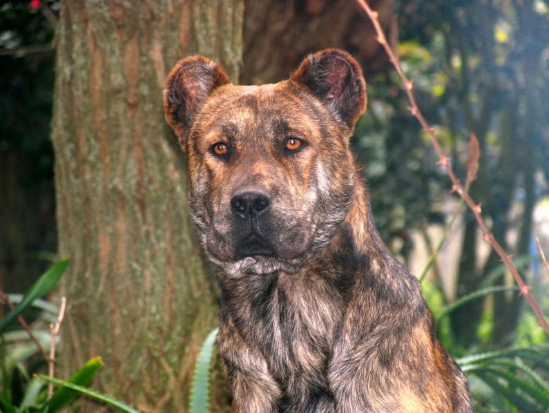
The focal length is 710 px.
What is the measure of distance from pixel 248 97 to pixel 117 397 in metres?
2.05

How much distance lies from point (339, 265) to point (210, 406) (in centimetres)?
177

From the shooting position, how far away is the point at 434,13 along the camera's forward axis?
6.61 metres

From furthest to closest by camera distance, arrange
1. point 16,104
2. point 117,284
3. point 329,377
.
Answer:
1. point 16,104
2. point 117,284
3. point 329,377

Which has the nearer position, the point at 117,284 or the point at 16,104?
the point at 117,284

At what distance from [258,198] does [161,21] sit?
1726 mm

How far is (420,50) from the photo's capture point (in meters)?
8.32

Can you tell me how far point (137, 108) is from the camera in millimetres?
3943

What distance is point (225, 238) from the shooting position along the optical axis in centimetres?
274

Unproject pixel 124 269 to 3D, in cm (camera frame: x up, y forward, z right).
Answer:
(-35, 400, -85)

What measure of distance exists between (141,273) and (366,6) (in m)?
2.03

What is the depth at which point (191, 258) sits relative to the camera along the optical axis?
13.3ft

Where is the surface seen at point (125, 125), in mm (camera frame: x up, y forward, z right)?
(454, 3945, -834)

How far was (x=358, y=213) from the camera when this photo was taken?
2.83m

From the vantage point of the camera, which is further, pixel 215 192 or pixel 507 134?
pixel 507 134

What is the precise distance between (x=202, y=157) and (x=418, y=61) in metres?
5.32

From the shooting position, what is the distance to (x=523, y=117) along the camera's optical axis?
23.4 feet

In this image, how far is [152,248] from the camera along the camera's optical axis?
401cm

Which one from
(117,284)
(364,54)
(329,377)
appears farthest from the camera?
(364,54)

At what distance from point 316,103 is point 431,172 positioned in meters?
4.57

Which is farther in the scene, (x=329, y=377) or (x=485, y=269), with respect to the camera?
(x=485, y=269)

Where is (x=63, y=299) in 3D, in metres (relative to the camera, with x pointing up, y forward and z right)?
(-0.49, 3.76, -1.12)

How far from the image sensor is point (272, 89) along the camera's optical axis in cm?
295
